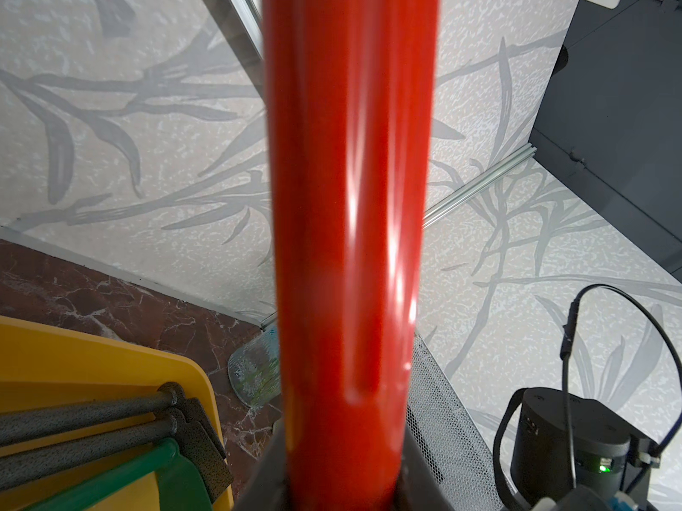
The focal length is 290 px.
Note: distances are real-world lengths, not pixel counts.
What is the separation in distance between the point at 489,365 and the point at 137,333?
747 mm

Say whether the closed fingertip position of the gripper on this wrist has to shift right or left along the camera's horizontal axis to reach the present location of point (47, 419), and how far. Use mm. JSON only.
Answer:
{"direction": "left", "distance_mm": 241}

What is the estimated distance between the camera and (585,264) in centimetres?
72.1

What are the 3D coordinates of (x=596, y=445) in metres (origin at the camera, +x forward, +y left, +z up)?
(0.166, -0.150, -0.104)

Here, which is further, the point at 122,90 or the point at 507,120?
the point at 507,120

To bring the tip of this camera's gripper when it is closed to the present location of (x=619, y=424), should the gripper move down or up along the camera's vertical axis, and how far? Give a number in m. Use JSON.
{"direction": "down", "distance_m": 0.054}

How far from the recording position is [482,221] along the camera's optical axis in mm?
837

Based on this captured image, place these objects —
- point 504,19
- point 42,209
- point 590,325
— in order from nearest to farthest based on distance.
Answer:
point 42,209 → point 504,19 → point 590,325

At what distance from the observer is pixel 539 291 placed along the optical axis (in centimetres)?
73.2

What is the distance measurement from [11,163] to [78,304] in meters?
0.170

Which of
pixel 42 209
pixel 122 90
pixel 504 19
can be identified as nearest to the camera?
pixel 122 90

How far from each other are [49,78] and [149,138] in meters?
0.100

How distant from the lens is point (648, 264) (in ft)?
2.232

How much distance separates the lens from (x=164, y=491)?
0.347 meters

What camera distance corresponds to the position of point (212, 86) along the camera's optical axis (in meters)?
0.369

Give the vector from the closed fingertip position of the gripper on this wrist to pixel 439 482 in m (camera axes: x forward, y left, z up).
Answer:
(0.528, -0.213, -0.413)

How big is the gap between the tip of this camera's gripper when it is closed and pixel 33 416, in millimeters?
286

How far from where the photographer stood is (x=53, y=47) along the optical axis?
28.2 centimetres

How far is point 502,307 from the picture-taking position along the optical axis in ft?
2.445

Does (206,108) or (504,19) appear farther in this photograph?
(504,19)

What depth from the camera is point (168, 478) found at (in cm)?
35.1

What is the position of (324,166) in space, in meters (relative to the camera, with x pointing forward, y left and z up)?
(0.043, 0.002, 0.013)

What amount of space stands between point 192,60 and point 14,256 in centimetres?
30.5

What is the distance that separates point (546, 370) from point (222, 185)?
796mm

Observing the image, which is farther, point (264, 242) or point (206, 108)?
point (264, 242)

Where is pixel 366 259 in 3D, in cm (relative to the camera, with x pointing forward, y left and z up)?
(4.7, -0.4, -0.1)

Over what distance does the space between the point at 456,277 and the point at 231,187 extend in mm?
622
